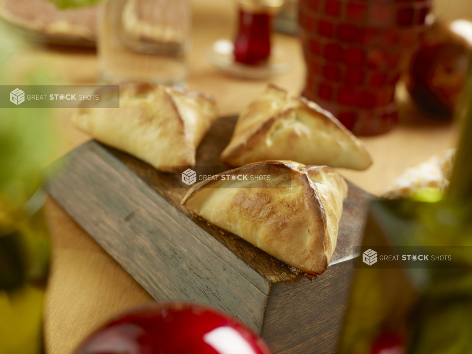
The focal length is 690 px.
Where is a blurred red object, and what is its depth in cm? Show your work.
Pixel: (253, 38)
Opposite edges: (250, 64), (256, 13)
Span in pixels = sqrt((256 - 250)^2 + (64 - 13)^2) = 51 px
Real span ≈ 6.0 cm
Depth = focal length * real span / span in pixels = 690 * 6.0 / 51 = 81.2 cm
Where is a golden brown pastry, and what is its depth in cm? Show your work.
Pixel: (278, 209)
Opposite edges: (188, 190), (339, 221)
Span in pixels = sqrt((339 - 188)^2 + (221 - 190)^2) = 154 px
Real span ≈ 9.9 cm
Depth = focal length * real span / span in pixels = 690 * 9.9 / 154 = 44.4 cm
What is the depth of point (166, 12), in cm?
70.2
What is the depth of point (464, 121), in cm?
33.7
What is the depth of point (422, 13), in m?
0.643
